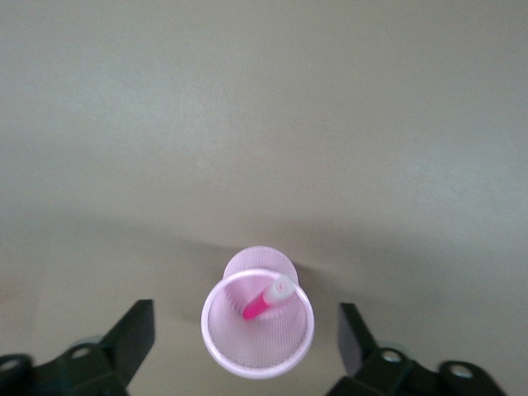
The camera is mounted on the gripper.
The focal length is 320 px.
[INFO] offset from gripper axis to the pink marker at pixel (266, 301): Right by 1.0 cm and down by 2.9 cm
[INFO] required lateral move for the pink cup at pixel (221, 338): Left
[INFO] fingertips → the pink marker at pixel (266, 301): 10.3 cm
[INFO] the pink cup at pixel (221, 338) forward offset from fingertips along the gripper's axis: 11.1 cm
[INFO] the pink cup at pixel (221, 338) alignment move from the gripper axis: Left by 2.9 cm and down by 6.8 cm
